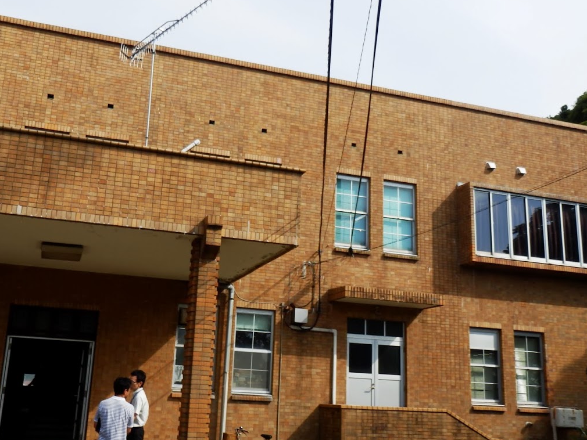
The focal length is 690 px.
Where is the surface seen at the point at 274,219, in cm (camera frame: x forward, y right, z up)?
(1077, -31, 2)

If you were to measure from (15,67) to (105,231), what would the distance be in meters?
5.91

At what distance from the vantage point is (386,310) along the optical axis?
15.8 metres

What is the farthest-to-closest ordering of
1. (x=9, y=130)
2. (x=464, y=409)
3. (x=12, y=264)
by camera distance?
1. (x=464, y=409)
2. (x=12, y=264)
3. (x=9, y=130)

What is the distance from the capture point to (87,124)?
14339 mm

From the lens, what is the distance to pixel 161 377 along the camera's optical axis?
1366 centimetres

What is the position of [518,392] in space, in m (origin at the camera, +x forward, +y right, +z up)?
(16.86, 5.40, -4.16)

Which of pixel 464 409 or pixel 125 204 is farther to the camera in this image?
pixel 464 409

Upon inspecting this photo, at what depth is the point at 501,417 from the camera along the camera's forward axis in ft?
53.7

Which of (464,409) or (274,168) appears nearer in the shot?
(274,168)

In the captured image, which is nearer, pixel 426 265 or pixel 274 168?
pixel 274 168

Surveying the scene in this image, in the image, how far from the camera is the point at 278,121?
15925 millimetres

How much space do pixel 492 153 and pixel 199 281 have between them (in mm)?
10433

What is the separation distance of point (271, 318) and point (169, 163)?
18.7 feet

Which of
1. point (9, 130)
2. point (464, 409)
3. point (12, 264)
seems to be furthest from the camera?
point (464, 409)

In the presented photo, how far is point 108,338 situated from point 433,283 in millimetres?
7585

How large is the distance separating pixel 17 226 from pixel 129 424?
3519mm

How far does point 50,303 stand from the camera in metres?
13.3

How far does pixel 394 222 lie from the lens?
1657 cm

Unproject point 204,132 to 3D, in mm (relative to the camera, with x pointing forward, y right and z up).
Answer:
(15201, -1973, 1947)

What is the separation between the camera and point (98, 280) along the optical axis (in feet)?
45.0

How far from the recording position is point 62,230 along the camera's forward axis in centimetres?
1038

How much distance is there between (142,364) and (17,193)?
536cm
